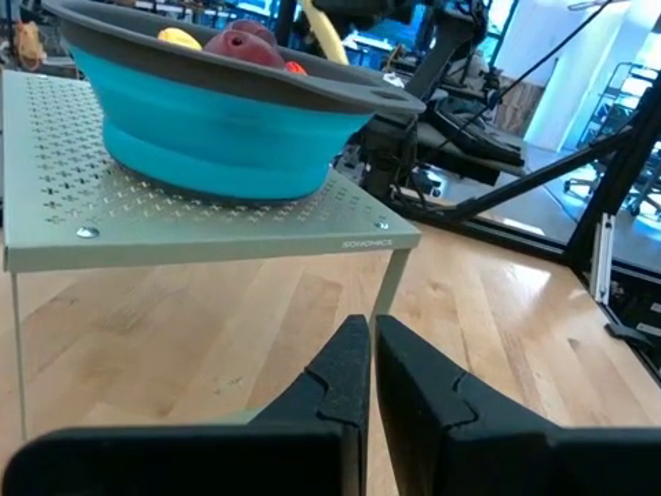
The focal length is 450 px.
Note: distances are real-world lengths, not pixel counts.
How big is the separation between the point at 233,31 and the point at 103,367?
253 mm

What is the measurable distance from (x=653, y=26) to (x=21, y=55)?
573.6 centimetres

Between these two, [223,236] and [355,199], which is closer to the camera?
[223,236]

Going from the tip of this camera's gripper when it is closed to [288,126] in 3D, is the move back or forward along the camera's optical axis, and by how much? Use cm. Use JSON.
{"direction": "forward", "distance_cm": 10.3}

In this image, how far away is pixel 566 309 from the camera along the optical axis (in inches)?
24.46

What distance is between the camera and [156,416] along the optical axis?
0.30 meters

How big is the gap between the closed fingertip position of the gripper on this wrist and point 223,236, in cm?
13.4

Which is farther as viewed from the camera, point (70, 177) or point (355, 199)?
point (355, 199)

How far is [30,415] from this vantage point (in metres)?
0.28

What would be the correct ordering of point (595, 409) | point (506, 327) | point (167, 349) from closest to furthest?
point (167, 349), point (595, 409), point (506, 327)

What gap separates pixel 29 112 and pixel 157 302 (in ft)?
0.59

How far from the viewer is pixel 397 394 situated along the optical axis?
0.270 ft

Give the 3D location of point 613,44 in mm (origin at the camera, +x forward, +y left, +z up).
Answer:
(4260, -2706, 1942)

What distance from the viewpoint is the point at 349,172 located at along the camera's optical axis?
0.83m

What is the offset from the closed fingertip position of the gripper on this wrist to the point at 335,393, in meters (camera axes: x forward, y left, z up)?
(-0.042, 0.009, -0.002)

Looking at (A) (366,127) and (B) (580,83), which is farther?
(B) (580,83)

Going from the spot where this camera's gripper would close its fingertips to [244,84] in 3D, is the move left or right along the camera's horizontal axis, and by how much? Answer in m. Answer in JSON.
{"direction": "left", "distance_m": 0.046}

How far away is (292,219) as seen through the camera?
0.862 feet

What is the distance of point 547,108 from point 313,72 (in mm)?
4989

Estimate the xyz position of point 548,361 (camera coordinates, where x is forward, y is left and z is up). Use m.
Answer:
(0.487, -0.239, -0.125)

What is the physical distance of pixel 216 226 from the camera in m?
0.23

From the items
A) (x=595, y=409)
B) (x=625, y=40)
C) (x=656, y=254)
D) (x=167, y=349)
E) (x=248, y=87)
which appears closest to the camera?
(x=248, y=87)

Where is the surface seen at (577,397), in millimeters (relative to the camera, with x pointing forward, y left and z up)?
(439, -245, -148)

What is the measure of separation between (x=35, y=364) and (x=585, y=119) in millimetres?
5252

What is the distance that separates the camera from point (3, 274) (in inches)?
15.03

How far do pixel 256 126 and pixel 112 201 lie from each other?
0.276 feet

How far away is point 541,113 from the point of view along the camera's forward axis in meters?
4.63
